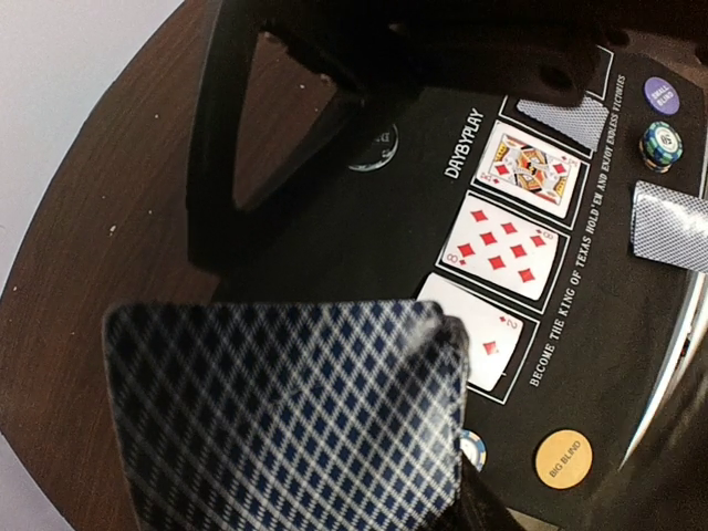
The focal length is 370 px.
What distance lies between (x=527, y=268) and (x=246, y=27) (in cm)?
26.8

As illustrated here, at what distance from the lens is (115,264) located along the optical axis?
33.0 centimetres

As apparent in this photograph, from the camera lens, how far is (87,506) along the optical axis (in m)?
0.29

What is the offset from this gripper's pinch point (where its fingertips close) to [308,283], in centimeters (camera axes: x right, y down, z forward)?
(-4.6, -4.6, 20.3)

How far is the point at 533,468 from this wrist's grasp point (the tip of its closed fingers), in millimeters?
227

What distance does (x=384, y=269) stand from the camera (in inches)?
11.51

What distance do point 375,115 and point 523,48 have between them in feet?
0.14

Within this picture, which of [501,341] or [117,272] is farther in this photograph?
[117,272]

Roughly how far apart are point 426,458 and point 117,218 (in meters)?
0.41

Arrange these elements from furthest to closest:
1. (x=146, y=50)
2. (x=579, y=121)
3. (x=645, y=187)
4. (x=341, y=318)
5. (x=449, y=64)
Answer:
(x=146, y=50)
(x=579, y=121)
(x=645, y=187)
(x=449, y=64)
(x=341, y=318)

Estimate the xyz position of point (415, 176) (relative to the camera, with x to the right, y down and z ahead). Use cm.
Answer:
(4.3, -8.4, 30.5)

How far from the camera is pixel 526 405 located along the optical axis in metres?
0.26

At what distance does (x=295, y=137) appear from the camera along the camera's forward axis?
327 mm

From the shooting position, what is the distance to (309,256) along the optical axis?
30.1 cm

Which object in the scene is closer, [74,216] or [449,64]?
[449,64]

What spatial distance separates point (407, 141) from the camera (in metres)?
0.31

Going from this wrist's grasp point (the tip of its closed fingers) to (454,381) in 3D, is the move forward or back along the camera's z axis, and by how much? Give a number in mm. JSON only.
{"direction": "back", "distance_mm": 25}

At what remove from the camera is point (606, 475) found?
233 millimetres

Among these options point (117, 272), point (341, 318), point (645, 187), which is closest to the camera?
point (341, 318)

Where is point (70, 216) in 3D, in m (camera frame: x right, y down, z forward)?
(-0.359, -0.073, 0.352)

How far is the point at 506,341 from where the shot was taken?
0.27 metres

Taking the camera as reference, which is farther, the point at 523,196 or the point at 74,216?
the point at 74,216

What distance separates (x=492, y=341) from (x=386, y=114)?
0.721ft

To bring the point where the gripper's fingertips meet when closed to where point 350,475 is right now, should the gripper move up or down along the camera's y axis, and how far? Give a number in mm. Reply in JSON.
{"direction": "up", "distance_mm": 19}

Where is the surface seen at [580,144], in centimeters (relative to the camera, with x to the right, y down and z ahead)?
(20.0, -12.3, 29.2)

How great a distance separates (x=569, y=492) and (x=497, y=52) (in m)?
0.31

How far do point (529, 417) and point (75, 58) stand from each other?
639 mm
